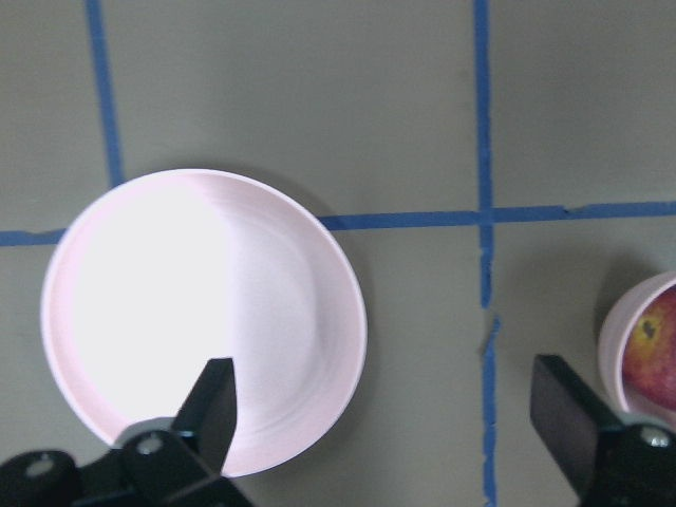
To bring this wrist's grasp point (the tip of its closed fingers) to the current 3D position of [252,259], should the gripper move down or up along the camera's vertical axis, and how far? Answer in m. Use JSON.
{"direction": "up", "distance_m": 0.034}

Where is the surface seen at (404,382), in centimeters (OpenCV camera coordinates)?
(4.0, 9.1, 34.5)

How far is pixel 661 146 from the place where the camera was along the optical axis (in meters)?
0.330

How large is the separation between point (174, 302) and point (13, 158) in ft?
0.444

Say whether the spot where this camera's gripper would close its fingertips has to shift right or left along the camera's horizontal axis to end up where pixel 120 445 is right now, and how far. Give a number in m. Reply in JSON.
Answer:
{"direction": "left", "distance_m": 0.057}

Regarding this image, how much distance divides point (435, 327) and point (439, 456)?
9.6 centimetres

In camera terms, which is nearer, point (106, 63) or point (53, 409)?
point (106, 63)

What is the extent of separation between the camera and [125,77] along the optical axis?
1.009 ft

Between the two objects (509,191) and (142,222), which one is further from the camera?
(509,191)

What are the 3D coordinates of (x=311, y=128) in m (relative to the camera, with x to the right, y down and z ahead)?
(-0.023, -0.079, 0.317)

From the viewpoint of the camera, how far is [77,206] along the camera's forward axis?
31.7cm

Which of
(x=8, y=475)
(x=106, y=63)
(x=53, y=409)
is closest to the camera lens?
(x=8, y=475)

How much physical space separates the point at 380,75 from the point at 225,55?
0.322 feet

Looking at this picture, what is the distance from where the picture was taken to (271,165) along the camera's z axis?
0.319m

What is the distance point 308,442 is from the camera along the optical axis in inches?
12.50

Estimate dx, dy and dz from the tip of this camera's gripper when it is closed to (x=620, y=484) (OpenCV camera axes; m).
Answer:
(0.034, 0.000, -0.078)

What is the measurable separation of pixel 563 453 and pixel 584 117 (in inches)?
10.46

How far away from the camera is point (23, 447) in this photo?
33.9 centimetres

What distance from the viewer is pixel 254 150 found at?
31.8 cm

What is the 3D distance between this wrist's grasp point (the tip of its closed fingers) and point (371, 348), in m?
0.183

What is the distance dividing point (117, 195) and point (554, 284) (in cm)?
28.8

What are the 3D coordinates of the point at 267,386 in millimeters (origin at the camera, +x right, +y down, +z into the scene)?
(-53, 91, 334)

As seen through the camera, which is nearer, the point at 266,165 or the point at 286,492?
the point at 266,165

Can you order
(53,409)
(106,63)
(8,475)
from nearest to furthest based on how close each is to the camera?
1. (8,475)
2. (106,63)
3. (53,409)

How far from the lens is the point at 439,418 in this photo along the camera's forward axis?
0.350m

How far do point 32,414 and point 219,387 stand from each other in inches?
11.32

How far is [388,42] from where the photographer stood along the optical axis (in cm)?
31.2
